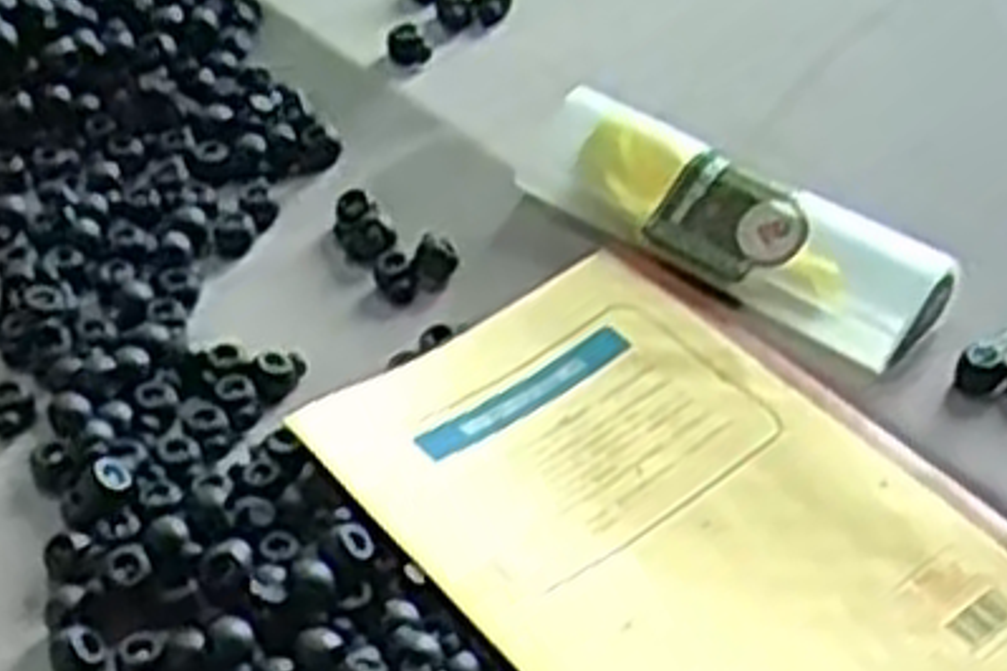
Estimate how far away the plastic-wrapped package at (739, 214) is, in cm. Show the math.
Opposite edges: (542, 130), (932, 328)
Real size ≈ 14.6 cm
Size in pixels = √((932 − 542)² + (328 − 130)²) = 437 px
Focal length ≈ 1670 px
Distance from the camera = focal length × real size / size in pixels = 1670 × 14.6 / 437 = 55.8 cm
